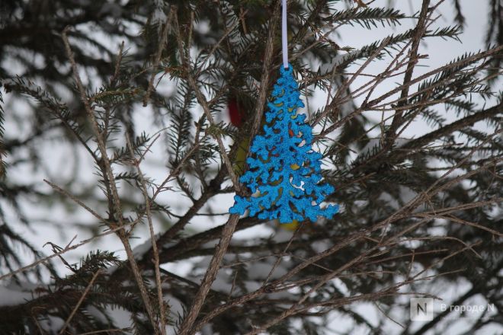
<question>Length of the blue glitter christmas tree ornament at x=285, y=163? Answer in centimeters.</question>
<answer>About 12.0 centimeters.</answer>
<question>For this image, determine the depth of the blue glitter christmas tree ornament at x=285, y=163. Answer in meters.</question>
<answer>About 0.641 meters.</answer>
